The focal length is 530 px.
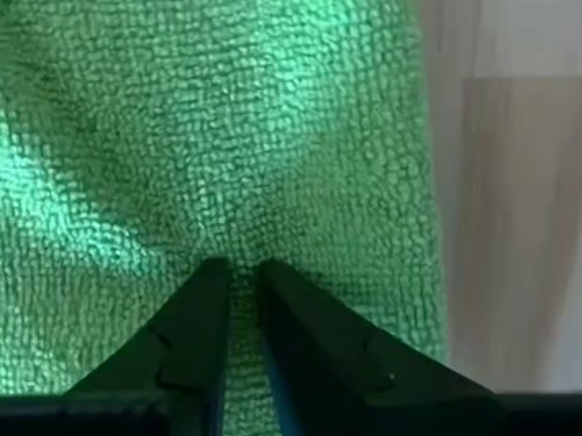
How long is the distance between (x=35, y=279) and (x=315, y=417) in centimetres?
6.7

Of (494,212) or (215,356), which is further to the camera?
(494,212)

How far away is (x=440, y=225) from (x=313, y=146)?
0.098 feet

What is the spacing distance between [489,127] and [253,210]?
49 mm

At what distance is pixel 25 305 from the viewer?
0.351ft

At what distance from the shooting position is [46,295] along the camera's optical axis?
10.8cm

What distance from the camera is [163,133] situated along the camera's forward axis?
0.344 ft

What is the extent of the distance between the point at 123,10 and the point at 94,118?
22 mm

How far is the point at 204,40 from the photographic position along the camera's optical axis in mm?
102

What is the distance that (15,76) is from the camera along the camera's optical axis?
0.315 ft

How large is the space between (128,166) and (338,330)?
5.5cm

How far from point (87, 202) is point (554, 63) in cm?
9.6

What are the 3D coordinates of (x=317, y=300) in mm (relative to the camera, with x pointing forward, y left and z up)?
(88, -4, -13)

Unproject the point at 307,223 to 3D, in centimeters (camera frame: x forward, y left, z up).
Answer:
(11.5, -0.3, -0.1)

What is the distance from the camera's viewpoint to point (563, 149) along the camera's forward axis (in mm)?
115

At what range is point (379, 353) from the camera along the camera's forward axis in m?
0.071

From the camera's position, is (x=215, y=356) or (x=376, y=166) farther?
(x=376, y=166)

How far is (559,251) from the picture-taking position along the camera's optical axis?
0.120m

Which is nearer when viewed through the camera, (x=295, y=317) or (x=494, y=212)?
(x=295, y=317)

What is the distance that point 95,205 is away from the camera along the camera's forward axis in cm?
10.6

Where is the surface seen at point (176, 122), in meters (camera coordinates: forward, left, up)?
(0.105, 0.023, 0.019)
